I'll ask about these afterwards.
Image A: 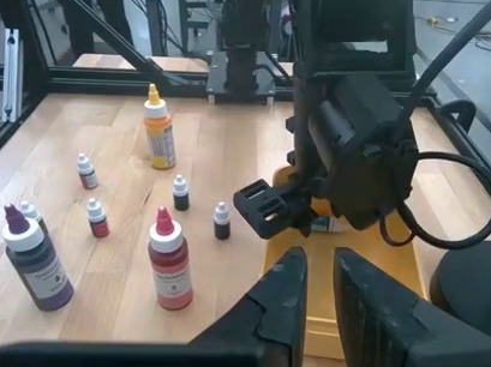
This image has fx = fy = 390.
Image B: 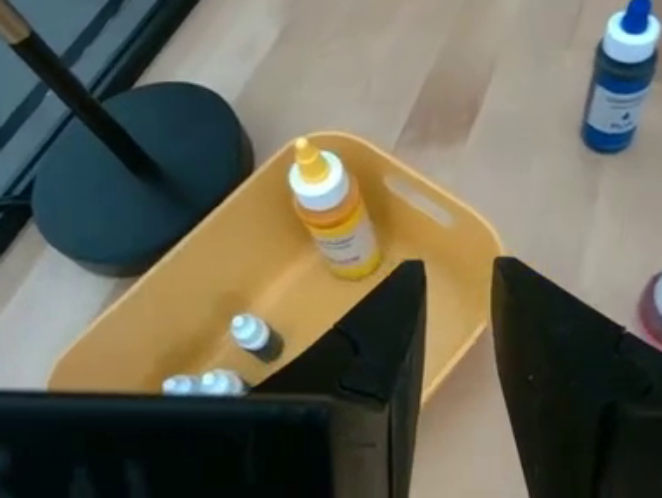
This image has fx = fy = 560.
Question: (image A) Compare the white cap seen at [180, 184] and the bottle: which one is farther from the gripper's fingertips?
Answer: white cap

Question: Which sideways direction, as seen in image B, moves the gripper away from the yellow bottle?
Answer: right

